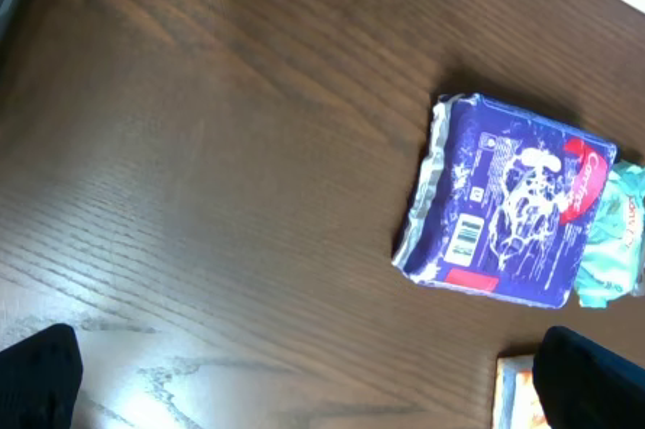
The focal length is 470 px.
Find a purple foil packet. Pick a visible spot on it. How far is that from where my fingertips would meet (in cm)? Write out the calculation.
Where the fingertips would meet: at (300, 353), depth ≈ 9.5 cm
Purple foil packet: at (512, 178), depth ≈ 30.2 cm
Forward = object depth - fingertip depth = 30.2 - 9.5 = 20.7 cm
Right of the fingertips ≈ 13.4 cm
Down from the fingertips ≈ -3.9 cm
Total distance = √(forward² + right² + down²) = √(20.7² + 13.4² + (-3.9)²) = 25.0 cm
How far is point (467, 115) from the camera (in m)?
0.299
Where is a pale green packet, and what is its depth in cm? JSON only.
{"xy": [622, 238], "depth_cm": 34.9}
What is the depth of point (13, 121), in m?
0.288
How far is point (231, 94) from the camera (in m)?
0.315
